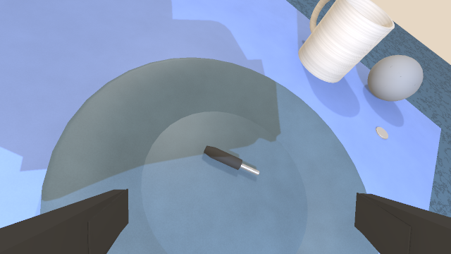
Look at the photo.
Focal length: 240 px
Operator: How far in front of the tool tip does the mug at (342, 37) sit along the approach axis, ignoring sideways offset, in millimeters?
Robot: Looking down the gripper's axis, the fingertips are behind the mug at (342, 37) by 190 millimeters.
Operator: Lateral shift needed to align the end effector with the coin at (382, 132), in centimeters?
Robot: The left-right offset of the coin at (382, 132) with respect to the end effector is 20.3 centimeters right.
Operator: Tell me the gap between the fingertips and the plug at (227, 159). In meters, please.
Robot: Distance from the claw tips to the plug at (227, 159) is estimated at 0.083 meters.
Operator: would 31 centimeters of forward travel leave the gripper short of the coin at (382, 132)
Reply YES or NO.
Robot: NO.
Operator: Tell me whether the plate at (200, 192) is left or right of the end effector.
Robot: Relative to my fingers, the plate at (200, 192) is on my left.
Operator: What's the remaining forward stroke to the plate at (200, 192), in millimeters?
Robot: Looking down the gripper's axis, the fingertips are behind the plate at (200, 192) by 66 millimeters.
